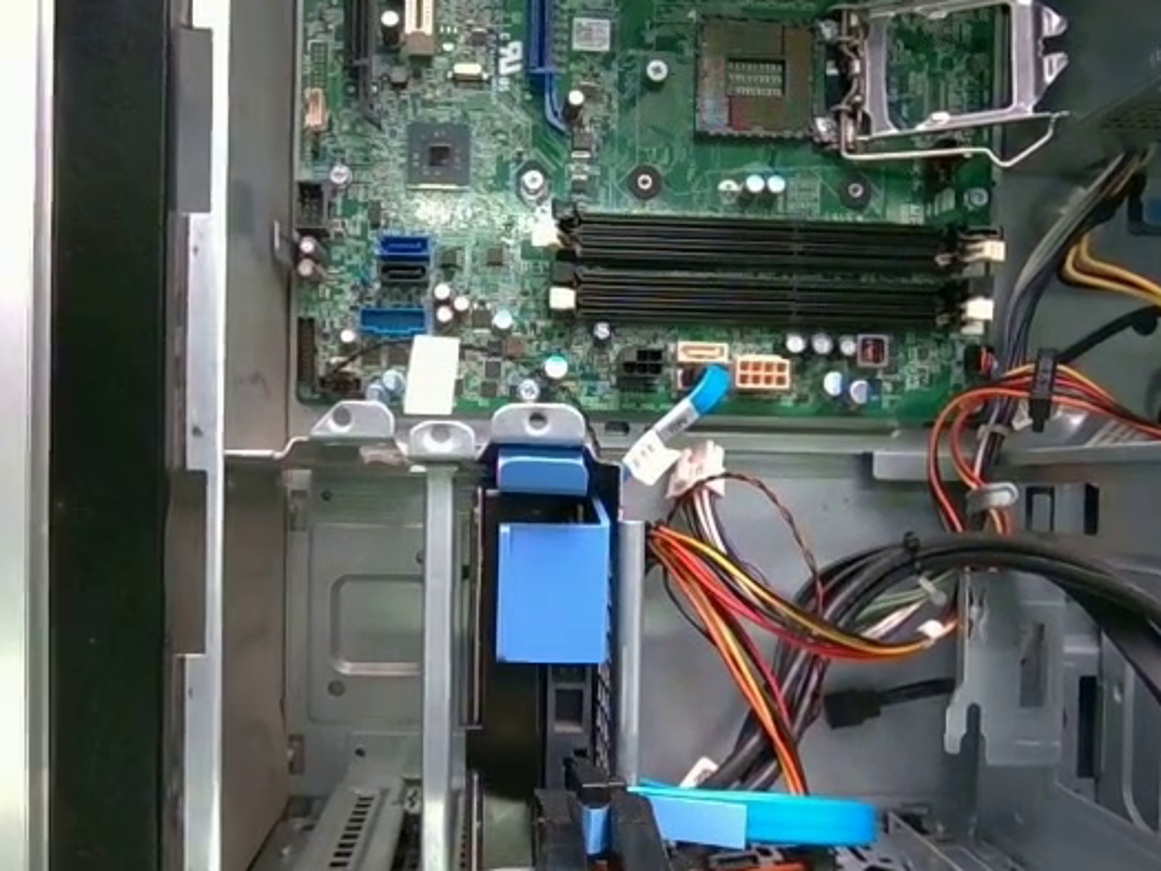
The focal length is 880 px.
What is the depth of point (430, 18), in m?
0.29
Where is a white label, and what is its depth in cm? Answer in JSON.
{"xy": [590, 36], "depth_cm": 30.6}
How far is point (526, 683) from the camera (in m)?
0.17
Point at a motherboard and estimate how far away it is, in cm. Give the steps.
Position in the image: (570, 165)
Edges: (300, 181), (989, 188)
Apparent span = √((989 − 300)² + (188 − 181)²) = 689 px
True span ≈ 24.3 cm
Distance = focal length × true span / apparent span = 880 × 24.3 / 689 = 31.0 cm
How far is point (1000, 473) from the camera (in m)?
0.30
